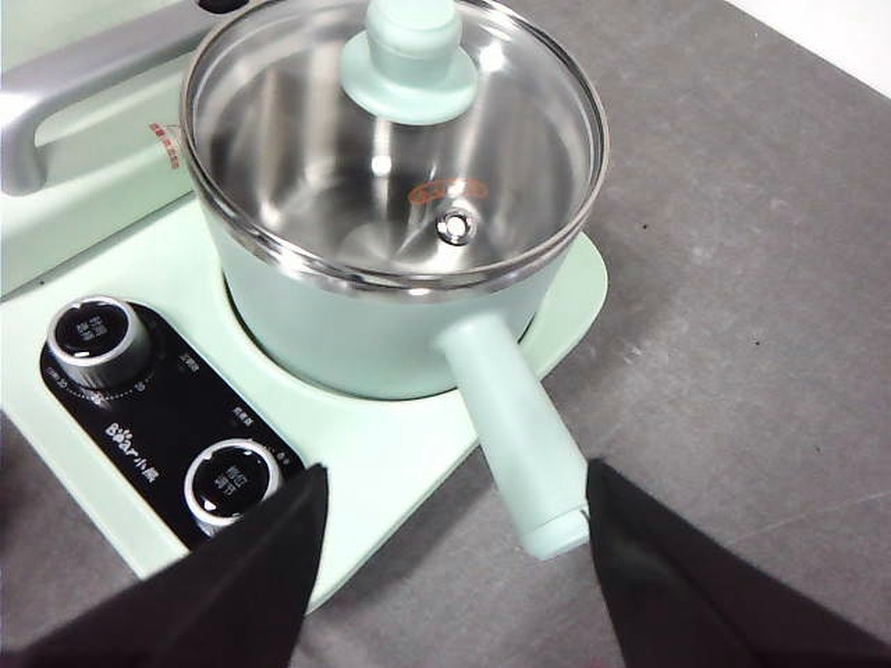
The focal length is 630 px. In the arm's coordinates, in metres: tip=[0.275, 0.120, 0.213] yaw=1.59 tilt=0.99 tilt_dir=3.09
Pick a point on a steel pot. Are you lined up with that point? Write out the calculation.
Steel pot: at (348, 272)
Spot straight below the gripper: (403, 647)
Error right in the image: about -0.031 m
Error up in the image: about 0.083 m
Image right, in the arm's axes = (cos(yaw), sin(yaw)) = (cos(1.59), sin(1.59)) = (-0.019, 1.000)
Image up, in the arm's axes = (-sin(yaw), cos(yaw)) = (-1.000, -0.019)
Move = error right * image right + error up * image up = -0.031 * (-0.019, 1.000) + 0.083 * (-1.000, -0.019) = (-0.082, -0.033) m
New position = tip + move = (0.275, 0.120) + (-0.082, -0.033) = (0.193, 0.087) m
Distance to move = sqrt((-0.082)^2 + (-0.033)^2) = 0.088 m
Lined up (within 0.02 m)? 0.088 >= 0.02, so no
